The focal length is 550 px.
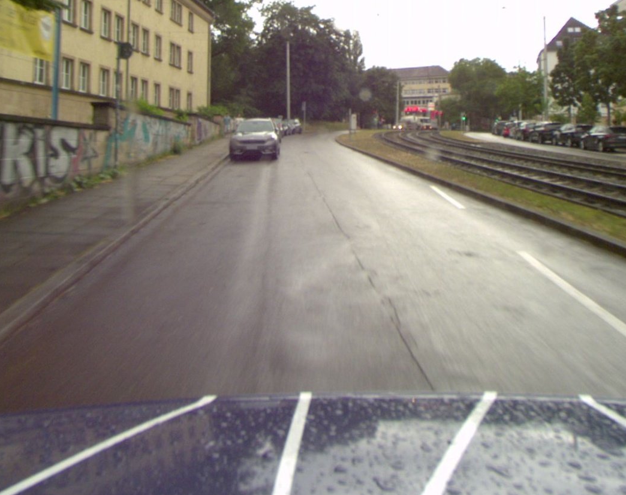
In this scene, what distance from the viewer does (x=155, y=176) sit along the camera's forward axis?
13996mm

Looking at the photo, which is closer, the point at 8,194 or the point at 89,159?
the point at 8,194

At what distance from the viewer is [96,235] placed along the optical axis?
7586mm

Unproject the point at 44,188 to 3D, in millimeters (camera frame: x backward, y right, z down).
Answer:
(-9208, -4559, -1004)

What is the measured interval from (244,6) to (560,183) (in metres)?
55.5

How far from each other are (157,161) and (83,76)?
17.9 meters

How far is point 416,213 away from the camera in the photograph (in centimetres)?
957

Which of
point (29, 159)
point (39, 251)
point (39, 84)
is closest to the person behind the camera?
point (39, 251)

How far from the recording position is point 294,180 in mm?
14325

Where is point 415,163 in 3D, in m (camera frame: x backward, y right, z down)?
(-17.13, 3.21, -2.67)

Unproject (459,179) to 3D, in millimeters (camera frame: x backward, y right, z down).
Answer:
(-13277, 3533, -1692)

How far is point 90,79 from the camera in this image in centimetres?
3161

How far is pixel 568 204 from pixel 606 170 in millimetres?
8715

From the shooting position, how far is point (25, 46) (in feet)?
32.9

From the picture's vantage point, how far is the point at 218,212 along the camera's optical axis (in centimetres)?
989

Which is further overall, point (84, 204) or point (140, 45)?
point (140, 45)

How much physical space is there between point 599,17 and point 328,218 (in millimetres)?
36327

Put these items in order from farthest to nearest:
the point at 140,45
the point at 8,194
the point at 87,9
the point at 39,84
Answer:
1. the point at 140,45
2. the point at 87,9
3. the point at 39,84
4. the point at 8,194

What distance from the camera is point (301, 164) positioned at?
60.2ft

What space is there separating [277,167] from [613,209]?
10.6 metres

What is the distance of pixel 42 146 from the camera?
891 cm

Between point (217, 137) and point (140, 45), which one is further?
point (140, 45)

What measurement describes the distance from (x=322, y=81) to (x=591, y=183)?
6290 centimetres
